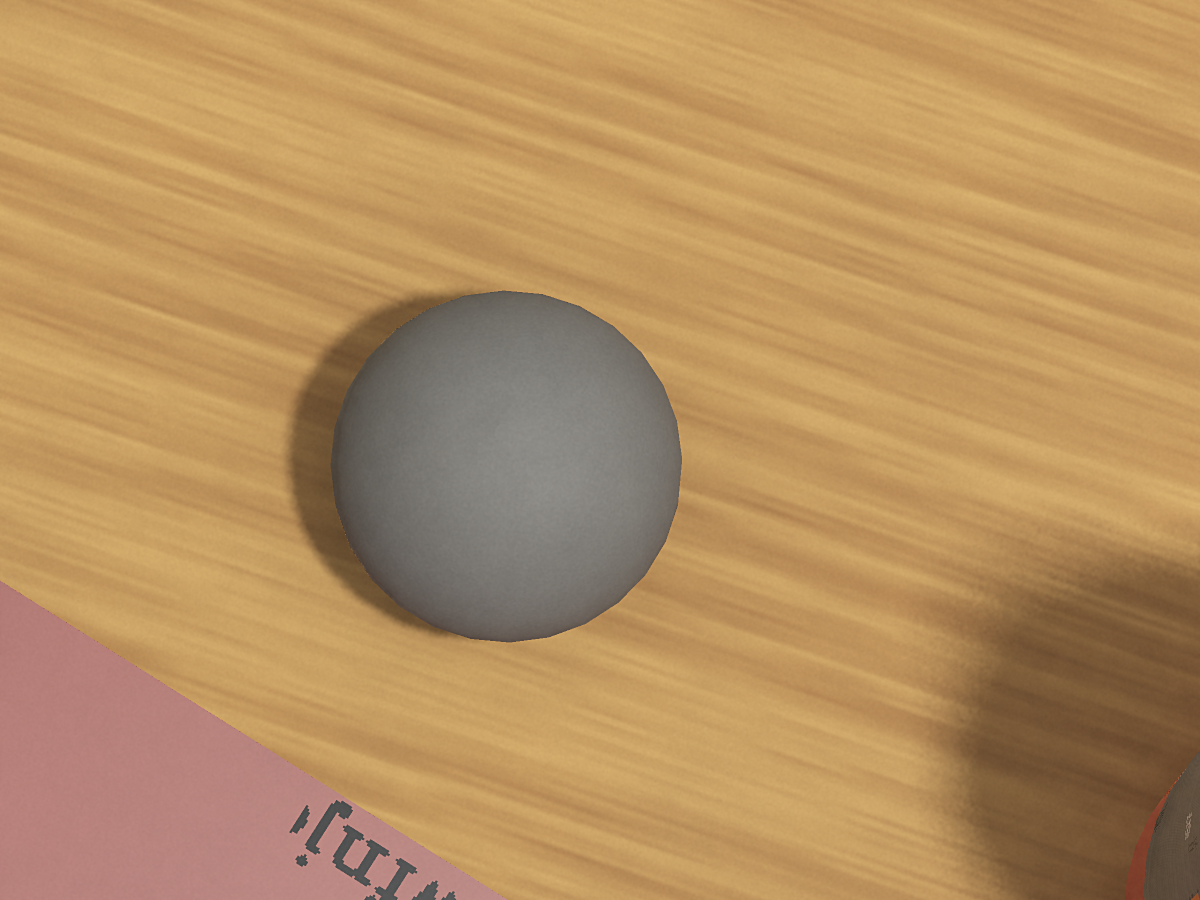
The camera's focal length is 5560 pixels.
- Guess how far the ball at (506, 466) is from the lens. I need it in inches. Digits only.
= 40
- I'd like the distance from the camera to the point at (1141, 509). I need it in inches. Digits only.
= 43
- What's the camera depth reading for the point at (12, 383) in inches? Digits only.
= 43
